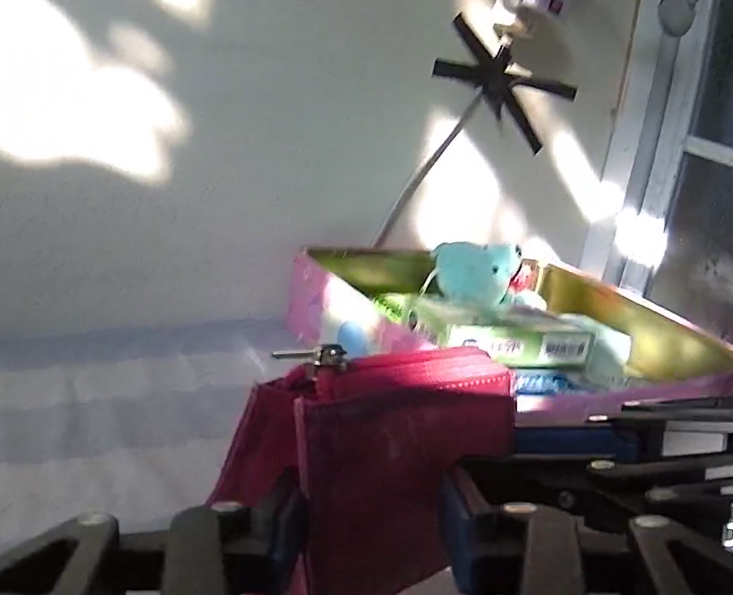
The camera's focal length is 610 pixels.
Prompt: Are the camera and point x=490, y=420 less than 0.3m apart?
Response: yes

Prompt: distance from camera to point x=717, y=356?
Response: 0.474m

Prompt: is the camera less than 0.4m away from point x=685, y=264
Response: no

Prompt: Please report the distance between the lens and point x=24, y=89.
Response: 0.370m

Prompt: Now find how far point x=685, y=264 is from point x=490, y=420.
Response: 0.715m

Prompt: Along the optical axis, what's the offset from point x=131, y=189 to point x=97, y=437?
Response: -0.129m

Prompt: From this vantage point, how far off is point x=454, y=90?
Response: 0.595m

